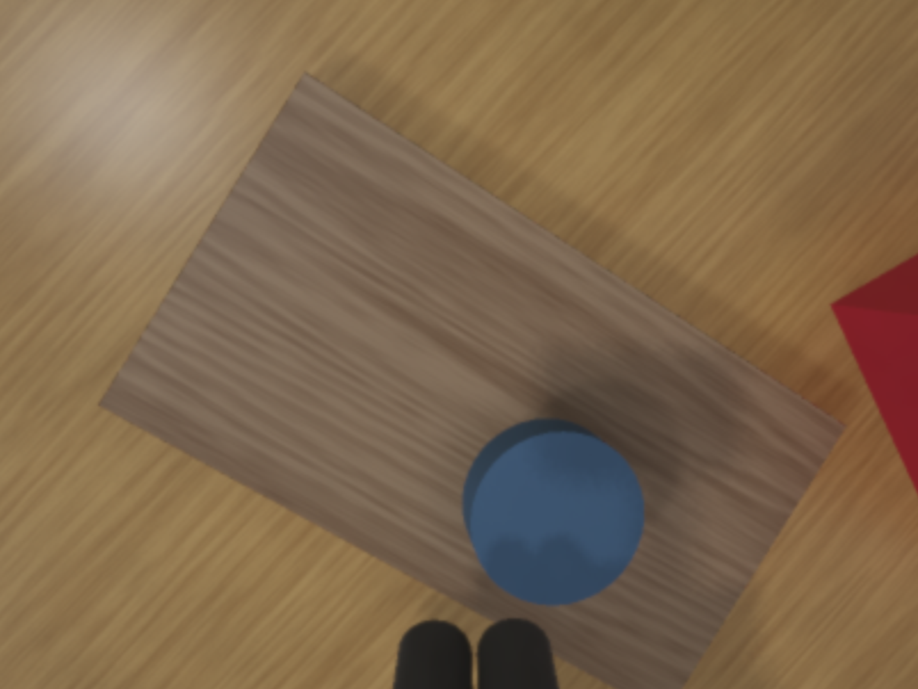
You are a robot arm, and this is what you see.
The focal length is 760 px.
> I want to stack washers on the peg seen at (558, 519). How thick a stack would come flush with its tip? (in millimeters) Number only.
15
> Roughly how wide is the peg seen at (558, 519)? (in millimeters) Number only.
46
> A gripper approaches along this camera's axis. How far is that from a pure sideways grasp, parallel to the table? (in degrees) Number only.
79
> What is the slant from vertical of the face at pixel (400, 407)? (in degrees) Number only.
90
